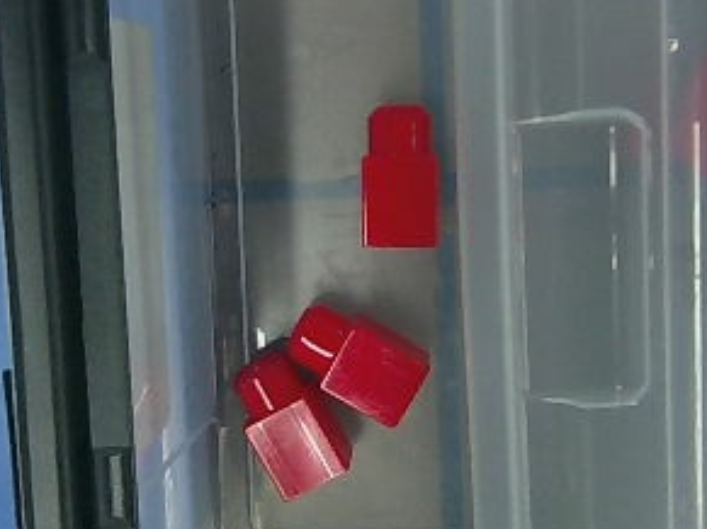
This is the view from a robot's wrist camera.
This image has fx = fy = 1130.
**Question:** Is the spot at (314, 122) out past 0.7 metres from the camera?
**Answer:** no

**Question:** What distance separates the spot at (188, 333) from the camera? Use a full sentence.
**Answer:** The camera sees the spot at (188, 333) at a depth of 0.476 metres.

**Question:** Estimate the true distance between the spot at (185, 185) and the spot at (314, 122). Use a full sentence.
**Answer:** The estimated distance from the spot at (314, 122) to the spot at (185, 185) is 0.062 metres.

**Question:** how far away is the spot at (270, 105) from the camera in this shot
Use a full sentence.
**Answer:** From the viewpoint of this photo, the spot at (270, 105) is 0.486 metres away.

